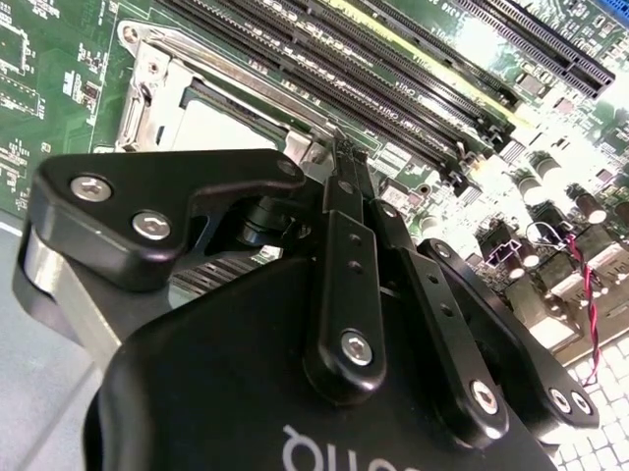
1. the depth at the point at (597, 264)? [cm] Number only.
15.6
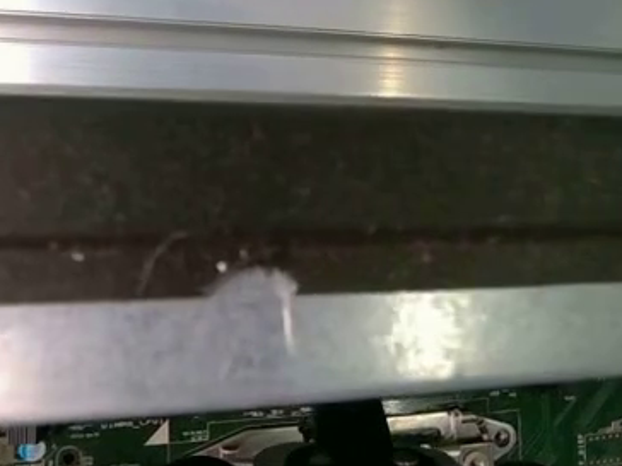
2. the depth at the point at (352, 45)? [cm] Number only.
23.7
